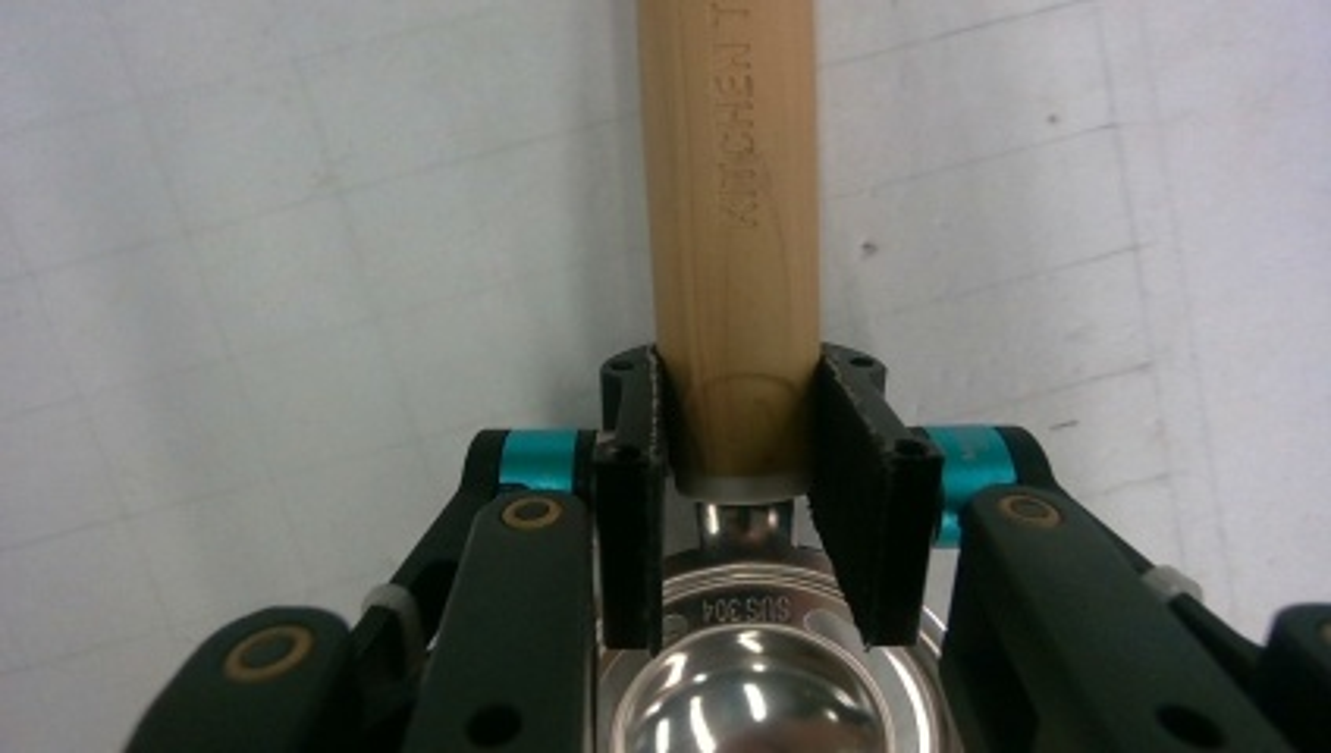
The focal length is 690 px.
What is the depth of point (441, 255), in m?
0.103
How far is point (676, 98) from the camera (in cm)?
7.8
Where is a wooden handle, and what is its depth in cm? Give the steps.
Position in the image: (723, 48)
Edges: (653, 252), (813, 248)
Span in pixels = √((813 − 653)² + (252 − 248)²) = 160 px
True span ≈ 1.9 cm
Distance = focal length × true span ÷ span in pixels = 690 × 1.9 ÷ 160 = 8.2 cm
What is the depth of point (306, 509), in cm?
10.8
